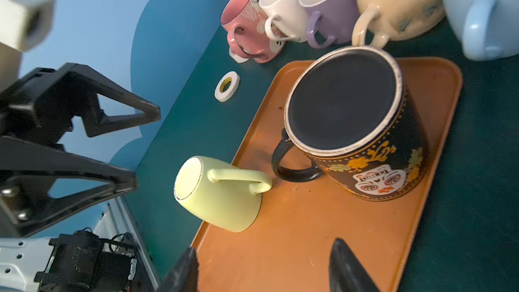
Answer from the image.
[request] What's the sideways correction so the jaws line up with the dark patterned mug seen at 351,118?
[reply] Right: 77mm
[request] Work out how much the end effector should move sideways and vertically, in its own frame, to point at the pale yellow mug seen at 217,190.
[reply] Left: 42mm, then down: 111mm
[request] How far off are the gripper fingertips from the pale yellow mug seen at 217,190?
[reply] 205mm
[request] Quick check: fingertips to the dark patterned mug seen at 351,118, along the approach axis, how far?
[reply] 105mm
